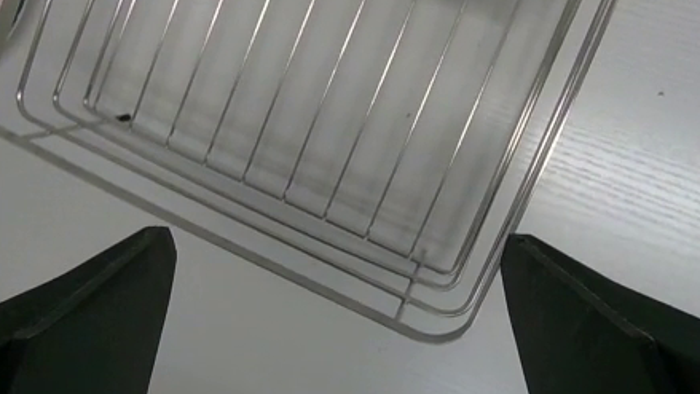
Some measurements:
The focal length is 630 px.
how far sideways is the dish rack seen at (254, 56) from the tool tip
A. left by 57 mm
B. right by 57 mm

A

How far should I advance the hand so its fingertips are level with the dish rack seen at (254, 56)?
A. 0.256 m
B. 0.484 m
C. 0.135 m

A

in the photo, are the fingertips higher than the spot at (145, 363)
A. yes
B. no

A

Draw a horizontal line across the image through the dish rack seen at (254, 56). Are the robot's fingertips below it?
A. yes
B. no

A

